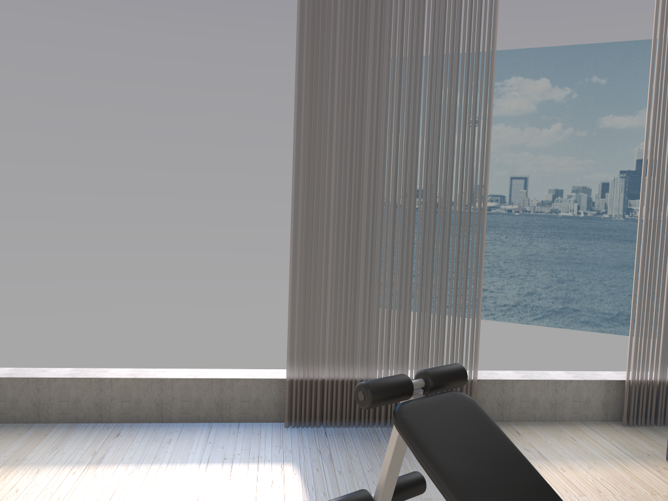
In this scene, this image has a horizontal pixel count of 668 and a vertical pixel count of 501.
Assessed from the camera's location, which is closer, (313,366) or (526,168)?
(313,366)

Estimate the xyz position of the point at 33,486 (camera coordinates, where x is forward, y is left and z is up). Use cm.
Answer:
(252, 131, -103)

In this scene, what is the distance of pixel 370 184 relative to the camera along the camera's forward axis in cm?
326

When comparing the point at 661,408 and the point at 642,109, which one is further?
the point at 642,109

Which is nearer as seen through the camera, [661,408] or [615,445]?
[615,445]

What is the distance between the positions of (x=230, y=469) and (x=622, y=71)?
31577mm

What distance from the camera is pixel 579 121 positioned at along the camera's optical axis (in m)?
29.7

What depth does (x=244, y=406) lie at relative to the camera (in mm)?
3323

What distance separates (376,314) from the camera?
10.7 feet

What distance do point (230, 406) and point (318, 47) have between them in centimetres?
206

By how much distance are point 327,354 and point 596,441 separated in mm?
1580

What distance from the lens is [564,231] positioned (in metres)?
30.3

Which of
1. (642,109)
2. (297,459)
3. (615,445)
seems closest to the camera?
(297,459)

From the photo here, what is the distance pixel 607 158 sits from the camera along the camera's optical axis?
96.1ft

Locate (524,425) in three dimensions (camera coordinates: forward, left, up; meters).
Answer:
(3.45, -1.14, -1.04)

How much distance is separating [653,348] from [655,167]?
1073 mm

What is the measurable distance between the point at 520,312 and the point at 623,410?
29.2 meters

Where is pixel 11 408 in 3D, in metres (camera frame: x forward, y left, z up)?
(3.19, 1.78, -0.87)

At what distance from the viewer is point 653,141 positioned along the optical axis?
11.0ft

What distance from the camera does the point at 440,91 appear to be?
3.22 metres

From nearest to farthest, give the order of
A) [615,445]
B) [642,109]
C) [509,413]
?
[615,445]
[509,413]
[642,109]

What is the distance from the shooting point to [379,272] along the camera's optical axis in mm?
3271

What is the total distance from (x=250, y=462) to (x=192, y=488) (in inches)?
13.9
